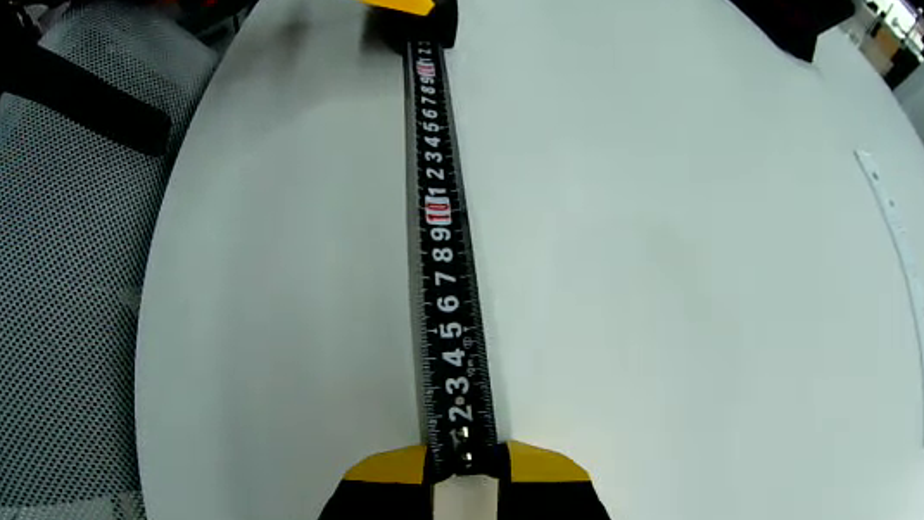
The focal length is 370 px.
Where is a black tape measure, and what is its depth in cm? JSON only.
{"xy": [460, 429], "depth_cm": 10.8}
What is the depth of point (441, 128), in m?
0.16
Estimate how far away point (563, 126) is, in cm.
17.1
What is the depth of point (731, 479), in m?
0.11
